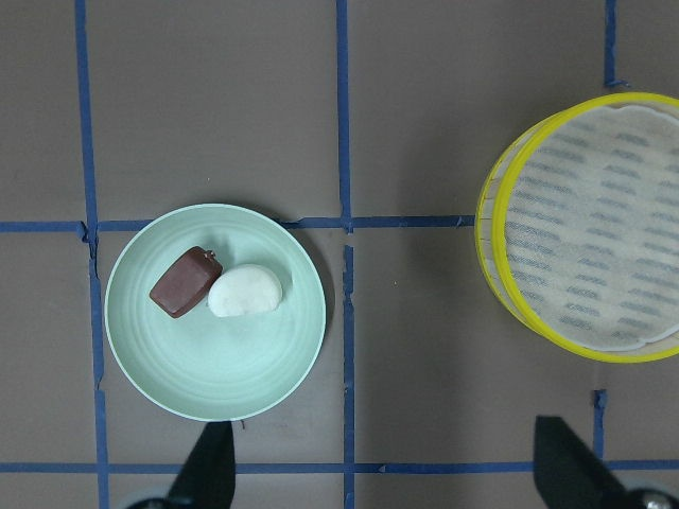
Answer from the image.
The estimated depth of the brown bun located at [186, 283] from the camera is 42.9 cm.
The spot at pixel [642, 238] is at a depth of 42.9 cm.
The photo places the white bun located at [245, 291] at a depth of 43.2 cm.
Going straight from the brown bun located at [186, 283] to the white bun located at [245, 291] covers 5.2 cm.
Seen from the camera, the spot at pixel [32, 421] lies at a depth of 48.5 cm.
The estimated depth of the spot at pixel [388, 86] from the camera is 45.8 cm.
